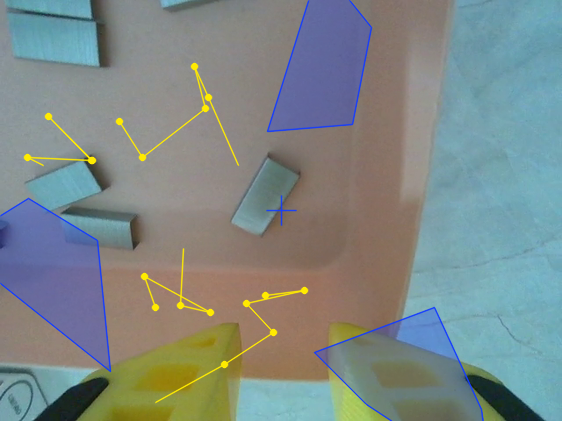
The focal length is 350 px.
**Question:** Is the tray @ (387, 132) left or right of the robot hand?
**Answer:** right

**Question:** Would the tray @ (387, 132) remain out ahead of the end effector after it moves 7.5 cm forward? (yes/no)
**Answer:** no

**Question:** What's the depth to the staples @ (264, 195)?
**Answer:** about 11.6 cm

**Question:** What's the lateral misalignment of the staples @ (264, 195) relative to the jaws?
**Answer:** left by 0.6 cm

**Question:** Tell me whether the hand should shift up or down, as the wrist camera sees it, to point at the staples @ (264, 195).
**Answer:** up

